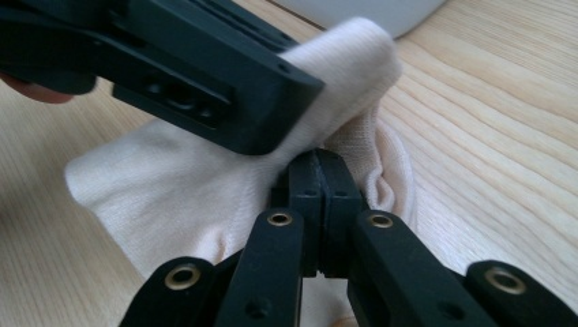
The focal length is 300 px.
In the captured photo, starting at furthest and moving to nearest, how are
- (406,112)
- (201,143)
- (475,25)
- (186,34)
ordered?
(475,25) → (406,112) → (201,143) → (186,34)

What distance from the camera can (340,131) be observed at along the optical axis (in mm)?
95

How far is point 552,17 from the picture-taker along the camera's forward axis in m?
0.15

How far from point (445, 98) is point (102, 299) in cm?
16.7

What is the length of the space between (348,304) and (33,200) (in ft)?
0.48

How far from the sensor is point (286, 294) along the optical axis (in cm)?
4.4

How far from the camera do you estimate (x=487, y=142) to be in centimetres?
12.3

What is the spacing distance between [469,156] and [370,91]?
69mm

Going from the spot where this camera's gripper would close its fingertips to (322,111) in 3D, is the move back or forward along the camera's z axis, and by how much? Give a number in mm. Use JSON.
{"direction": "back", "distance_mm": 34}

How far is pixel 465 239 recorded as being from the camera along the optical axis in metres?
0.11

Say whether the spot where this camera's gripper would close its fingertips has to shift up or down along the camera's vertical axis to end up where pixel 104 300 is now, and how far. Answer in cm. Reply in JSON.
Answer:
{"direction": "down", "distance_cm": 4.6}

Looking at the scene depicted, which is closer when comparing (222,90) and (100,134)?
(222,90)

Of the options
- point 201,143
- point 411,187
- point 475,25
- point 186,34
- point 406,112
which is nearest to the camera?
point 186,34

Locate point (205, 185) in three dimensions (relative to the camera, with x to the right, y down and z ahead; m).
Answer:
(-0.023, 0.006, 0.083)

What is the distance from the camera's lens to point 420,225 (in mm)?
110

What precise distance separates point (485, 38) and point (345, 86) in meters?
0.12

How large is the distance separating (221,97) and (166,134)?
2.4 cm

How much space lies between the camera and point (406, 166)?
0.11 meters

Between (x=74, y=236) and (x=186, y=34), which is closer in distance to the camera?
(x=186, y=34)

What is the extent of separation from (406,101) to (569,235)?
0.253ft

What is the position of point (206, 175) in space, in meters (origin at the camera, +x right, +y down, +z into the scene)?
(-0.023, 0.003, 0.081)

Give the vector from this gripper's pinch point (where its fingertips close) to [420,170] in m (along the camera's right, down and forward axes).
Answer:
(0.045, -0.003, 0.008)

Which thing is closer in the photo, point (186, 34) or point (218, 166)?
point (186, 34)

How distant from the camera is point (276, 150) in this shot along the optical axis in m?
0.08

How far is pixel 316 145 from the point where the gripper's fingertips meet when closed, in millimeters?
28

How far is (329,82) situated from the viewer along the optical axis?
0.234 feet

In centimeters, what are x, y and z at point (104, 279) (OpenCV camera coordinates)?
(-7.2, 4.6, 11.6)
